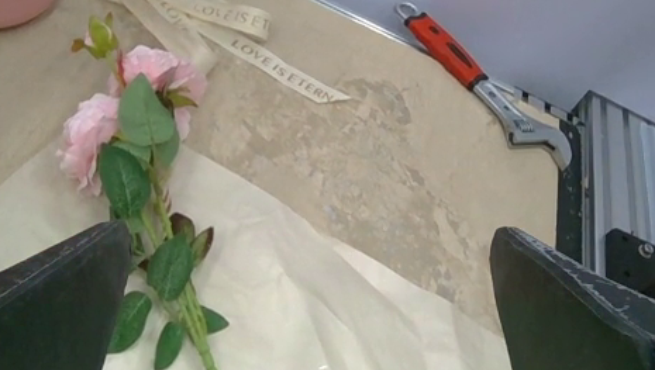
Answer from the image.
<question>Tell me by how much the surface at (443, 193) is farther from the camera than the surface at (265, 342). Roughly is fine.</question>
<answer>0.13 m.</answer>
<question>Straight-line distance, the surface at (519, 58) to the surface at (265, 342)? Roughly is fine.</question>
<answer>0.46 m.</answer>
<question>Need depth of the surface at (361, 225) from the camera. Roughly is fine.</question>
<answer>0.50 m.</answer>
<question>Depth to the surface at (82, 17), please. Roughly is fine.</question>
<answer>0.53 m.</answer>
